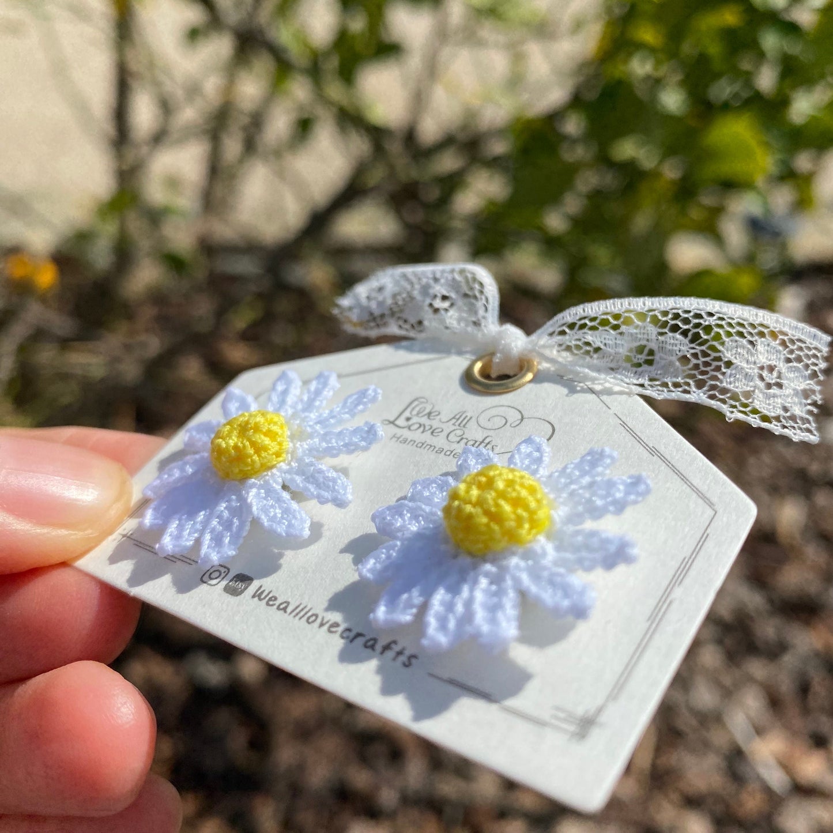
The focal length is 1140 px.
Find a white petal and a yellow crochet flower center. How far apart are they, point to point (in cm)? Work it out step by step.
White petal: pixel (449, 608), depth ≈ 12.0 cm
Yellow crochet flower center: pixel (496, 510), depth ≈ 12.1 cm
Offset across the image ≈ 1.1 cm
Depth offset = 12.1 - 12.0 = 0.1 cm
Distance = √(offset across the image² + depth offset²) = √(1.1² + 0.1²) = 1.1 cm
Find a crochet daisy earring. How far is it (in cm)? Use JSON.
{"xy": [498, 544], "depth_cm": 12.1}
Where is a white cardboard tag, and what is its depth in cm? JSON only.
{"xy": [471, 690], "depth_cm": 11.7}
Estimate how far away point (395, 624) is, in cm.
12.0
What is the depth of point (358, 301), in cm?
16.1
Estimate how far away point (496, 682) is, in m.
0.12
